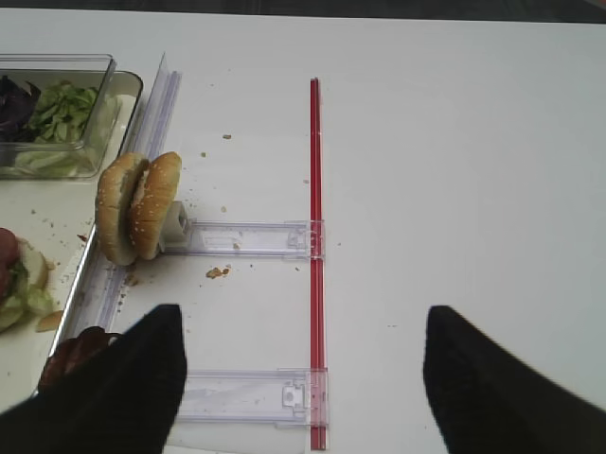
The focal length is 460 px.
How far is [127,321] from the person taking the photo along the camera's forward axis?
358mm

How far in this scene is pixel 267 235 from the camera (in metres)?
0.409

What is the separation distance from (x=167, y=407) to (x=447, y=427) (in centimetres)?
6.3

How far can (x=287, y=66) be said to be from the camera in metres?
0.561

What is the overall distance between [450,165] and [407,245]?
0.113 m

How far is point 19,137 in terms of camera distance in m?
0.453

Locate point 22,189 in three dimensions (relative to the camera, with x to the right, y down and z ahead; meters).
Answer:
(-0.262, -0.021, 0.431)

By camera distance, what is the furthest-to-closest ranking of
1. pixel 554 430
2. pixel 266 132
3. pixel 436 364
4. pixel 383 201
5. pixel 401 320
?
pixel 266 132 → pixel 383 201 → pixel 401 320 → pixel 436 364 → pixel 554 430

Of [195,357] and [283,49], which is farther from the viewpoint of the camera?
[283,49]

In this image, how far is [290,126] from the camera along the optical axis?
1.634ft

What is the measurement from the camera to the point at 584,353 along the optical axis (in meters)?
0.352

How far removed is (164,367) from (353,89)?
0.478 metres

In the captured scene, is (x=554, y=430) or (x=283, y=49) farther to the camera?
(x=283, y=49)

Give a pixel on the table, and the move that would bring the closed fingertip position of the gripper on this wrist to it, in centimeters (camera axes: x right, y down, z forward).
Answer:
(219, 272), offset (-7.2, 1.7, 26.6)

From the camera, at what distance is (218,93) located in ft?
1.733

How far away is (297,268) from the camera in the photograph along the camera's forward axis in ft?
1.283

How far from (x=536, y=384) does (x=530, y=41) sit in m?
0.635

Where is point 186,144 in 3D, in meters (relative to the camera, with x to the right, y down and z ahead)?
(-0.123, -0.071, 0.477)
